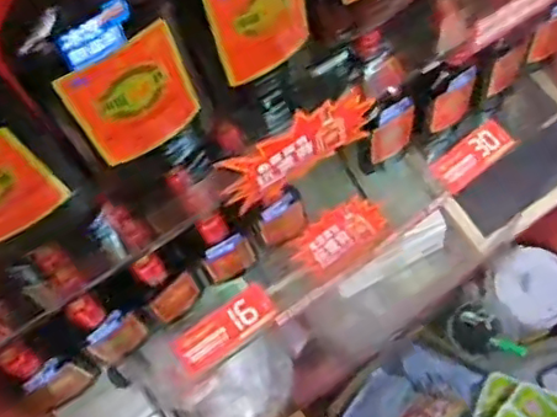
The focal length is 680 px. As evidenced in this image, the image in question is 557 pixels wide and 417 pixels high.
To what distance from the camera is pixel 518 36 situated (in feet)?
2.89

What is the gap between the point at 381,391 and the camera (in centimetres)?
123.8

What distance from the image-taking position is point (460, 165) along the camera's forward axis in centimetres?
88.1

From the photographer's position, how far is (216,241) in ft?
2.48

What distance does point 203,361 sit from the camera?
82.9 cm

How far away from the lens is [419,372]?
1229 mm

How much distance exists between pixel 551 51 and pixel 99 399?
0.73m

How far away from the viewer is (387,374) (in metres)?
1.24

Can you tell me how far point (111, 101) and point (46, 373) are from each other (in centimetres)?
38.8

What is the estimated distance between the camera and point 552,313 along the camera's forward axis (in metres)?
1.33

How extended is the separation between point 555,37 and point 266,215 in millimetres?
462

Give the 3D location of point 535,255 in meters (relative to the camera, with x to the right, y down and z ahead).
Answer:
(0.521, 0.096, 1.332)

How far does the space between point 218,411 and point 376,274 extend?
0.913 feet

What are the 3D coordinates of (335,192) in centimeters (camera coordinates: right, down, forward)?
(8.5, -2.4, 99.4)

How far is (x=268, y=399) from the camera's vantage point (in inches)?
37.55

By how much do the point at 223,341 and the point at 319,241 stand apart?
16.4cm

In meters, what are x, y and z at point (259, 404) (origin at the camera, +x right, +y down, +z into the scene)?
(-0.021, 0.259, 0.942)

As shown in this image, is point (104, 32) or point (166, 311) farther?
point (166, 311)

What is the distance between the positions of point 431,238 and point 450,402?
0.40 m
